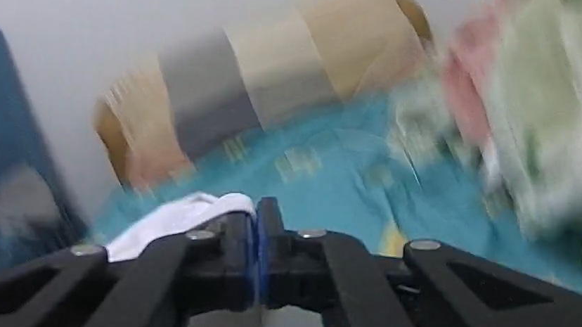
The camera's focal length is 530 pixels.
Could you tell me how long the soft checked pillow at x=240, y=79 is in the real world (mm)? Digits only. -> 708
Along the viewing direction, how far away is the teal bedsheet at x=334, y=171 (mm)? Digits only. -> 787
